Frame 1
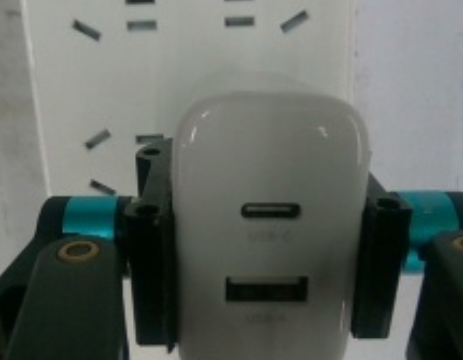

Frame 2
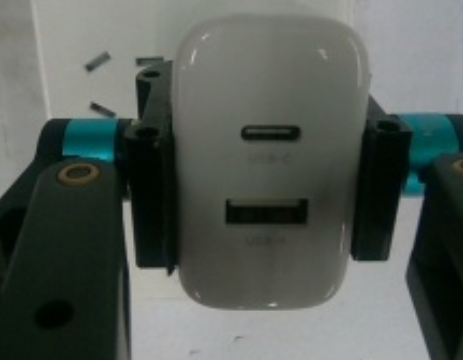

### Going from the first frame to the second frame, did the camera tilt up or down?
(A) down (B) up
A

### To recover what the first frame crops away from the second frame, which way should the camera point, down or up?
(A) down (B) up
A

